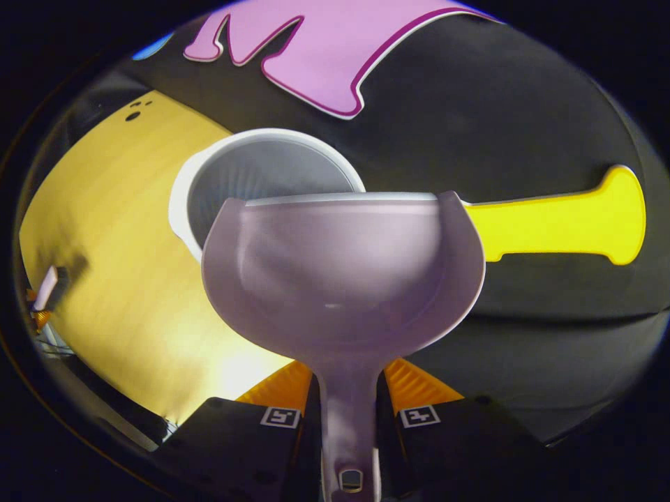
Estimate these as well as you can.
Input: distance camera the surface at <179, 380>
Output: 29.9 cm from the camera.
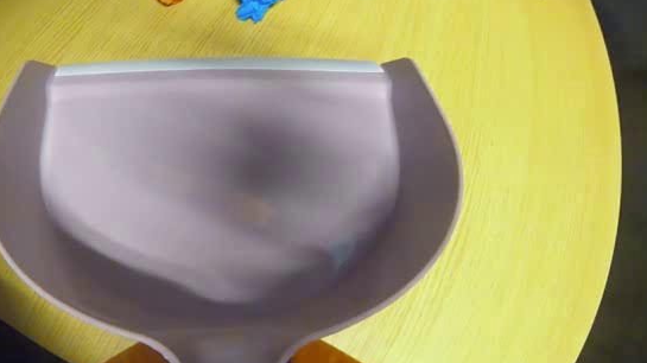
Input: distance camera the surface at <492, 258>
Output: 25.7 cm from the camera.
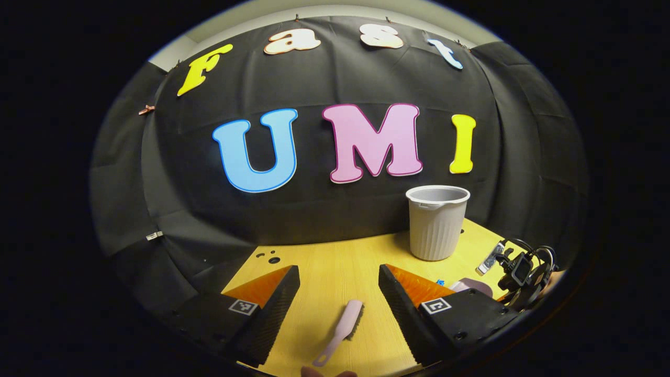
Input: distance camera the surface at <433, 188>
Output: 54.0 cm from the camera.
